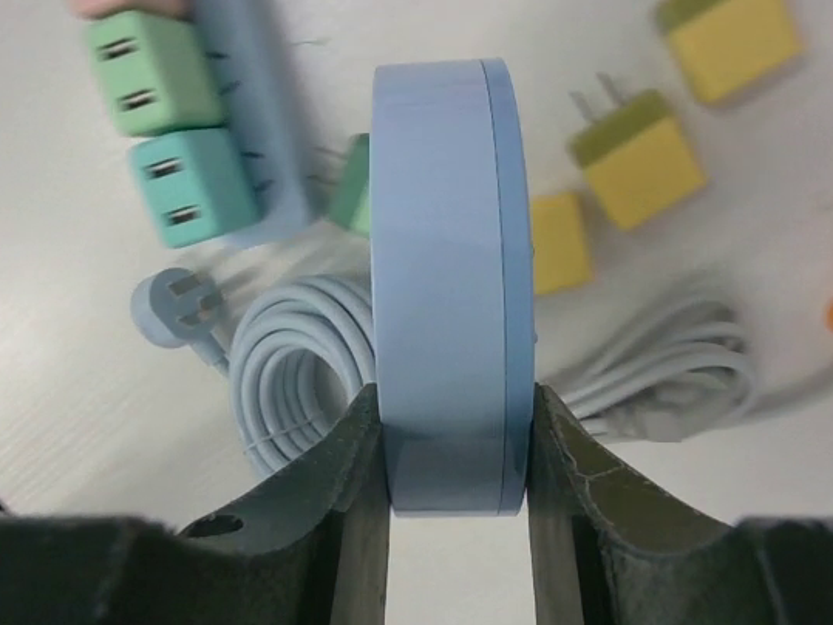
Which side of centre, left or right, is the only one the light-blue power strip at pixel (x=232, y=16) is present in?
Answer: left
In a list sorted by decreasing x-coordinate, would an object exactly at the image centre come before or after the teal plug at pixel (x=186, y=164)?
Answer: before
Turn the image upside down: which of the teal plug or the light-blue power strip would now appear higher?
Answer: the teal plug
